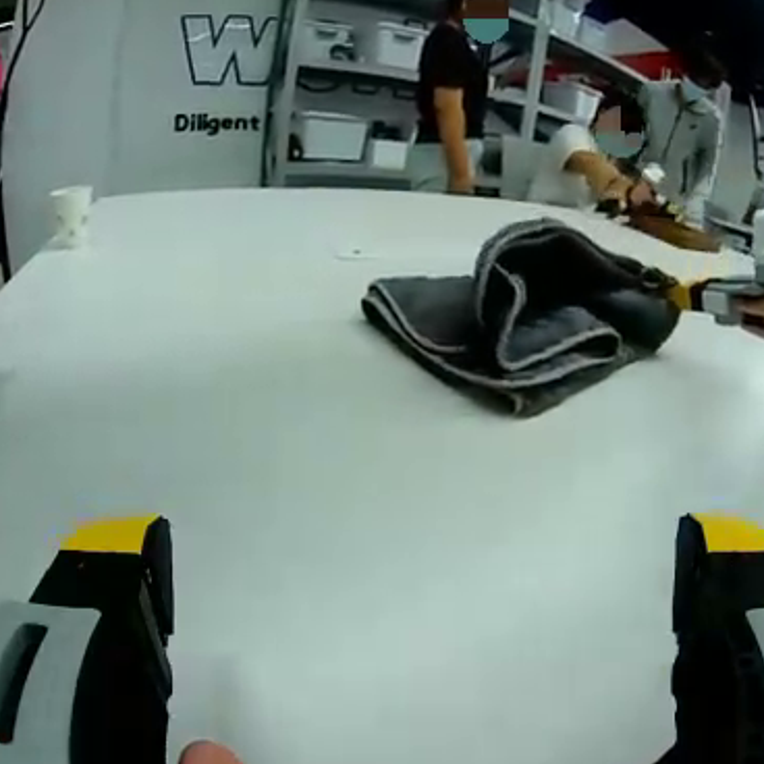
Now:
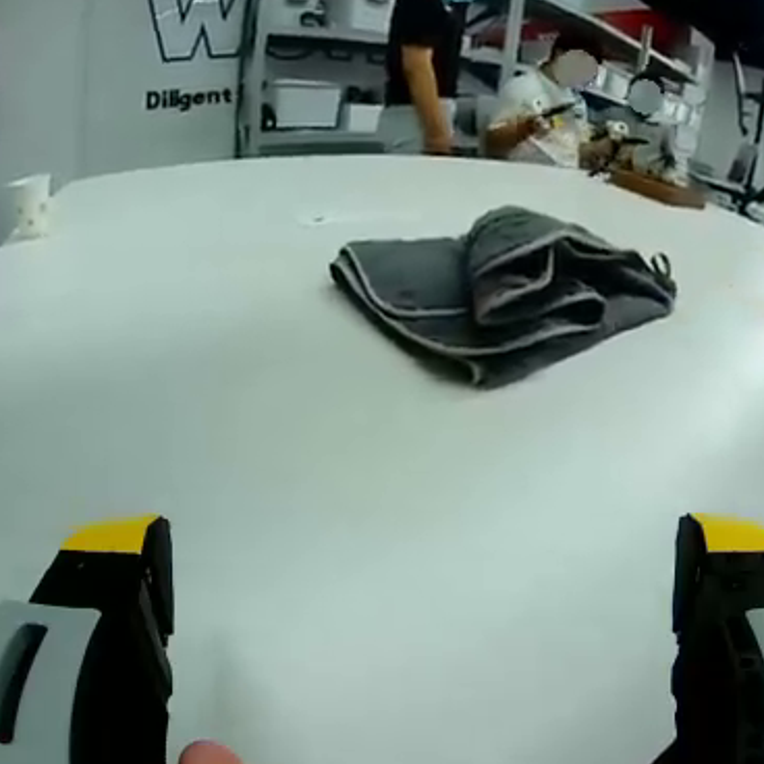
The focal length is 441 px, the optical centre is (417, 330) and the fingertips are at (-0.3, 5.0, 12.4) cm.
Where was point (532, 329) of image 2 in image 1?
[555, 363]
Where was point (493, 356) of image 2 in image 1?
[523, 389]
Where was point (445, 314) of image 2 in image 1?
[471, 347]
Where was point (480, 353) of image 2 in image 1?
[511, 386]
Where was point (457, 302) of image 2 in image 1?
[480, 333]
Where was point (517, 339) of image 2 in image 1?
[542, 373]
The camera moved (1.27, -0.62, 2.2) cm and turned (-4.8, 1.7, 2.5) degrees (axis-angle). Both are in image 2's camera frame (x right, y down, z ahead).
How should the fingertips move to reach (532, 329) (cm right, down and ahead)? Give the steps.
Same point in image 1: (555, 363)
Lens distortion: too large to triangulate
Depth ≈ 30.5 cm
Right of the camera = (x - centre x) * depth / focal length = (532 - 417) * 30.5 / 441 = 8.0 cm
Down from the camera = (y - centre y) * depth / focal length = (329 - 330) * 30.5 / 441 = -0.1 cm
Offset = (right, down, depth) - fingertips = (8.0, -0.1, 30.5) - (-0.3, 5.0, 12.4) = (8.3, -5.1, 18.1) cm
Is that point where the fingertips would close? no
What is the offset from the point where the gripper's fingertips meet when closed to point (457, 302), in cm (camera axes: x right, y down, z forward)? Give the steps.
Same point in image 1: (480, 333)
Lens distortion: small
Without the rotation = (480, 333) rotated by (4.8, -1.7, -2.5) degrees = (466, 294)
Parallax in x = 466 - 457 = 9 px, too small to triangulate
Depth ≈ 32.8 cm
Right of the camera = (x - centre x) * depth / focal length = (457 - 417) * 32.8 / 441 = 3.0 cm
Down from the camera = (y - centre y) * depth / focal length = (302 - 330) * 32.8 / 441 = -2.1 cm
Offset = (right, down, depth) - fingertips = (3.0, -2.1, 32.8) - (-0.3, 5.0, 12.4) = (3.3, -7.1, 20.4) cm
Is that point where the fingertips would close? no
